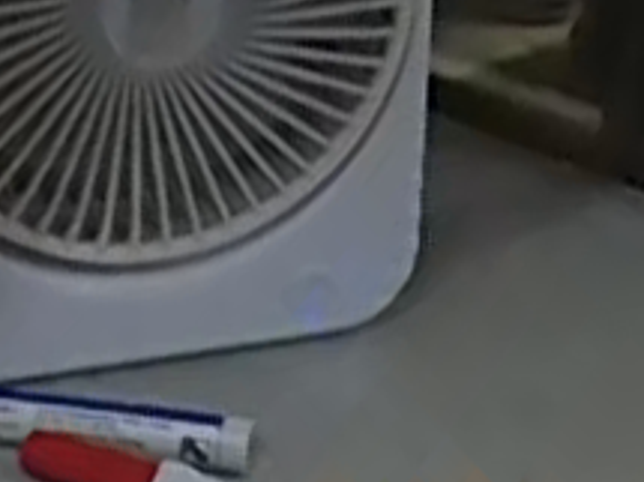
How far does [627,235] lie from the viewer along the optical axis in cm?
72.6

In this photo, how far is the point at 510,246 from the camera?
696mm

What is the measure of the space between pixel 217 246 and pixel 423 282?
90mm

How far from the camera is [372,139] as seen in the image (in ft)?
1.974

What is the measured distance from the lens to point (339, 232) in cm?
61.1

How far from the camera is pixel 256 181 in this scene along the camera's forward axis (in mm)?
591

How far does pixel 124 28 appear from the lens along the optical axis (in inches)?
21.64

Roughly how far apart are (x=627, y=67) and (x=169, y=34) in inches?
10.77

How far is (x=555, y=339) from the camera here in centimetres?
65.1

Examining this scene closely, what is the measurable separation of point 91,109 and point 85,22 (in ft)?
0.094

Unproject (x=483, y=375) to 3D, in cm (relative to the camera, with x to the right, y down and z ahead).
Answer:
(5.6, 4.6, 63.2)

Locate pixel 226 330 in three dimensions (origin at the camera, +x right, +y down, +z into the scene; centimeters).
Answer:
(-3.1, 2.9, 60.3)

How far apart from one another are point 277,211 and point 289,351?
4.8 cm

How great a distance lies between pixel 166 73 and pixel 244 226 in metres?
0.060

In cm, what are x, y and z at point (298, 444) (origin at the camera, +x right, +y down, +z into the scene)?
(-0.7, 6.3, 57.5)

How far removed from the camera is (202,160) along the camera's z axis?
1.905 feet

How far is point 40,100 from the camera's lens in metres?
0.560

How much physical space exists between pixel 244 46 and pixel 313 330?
0.105 meters
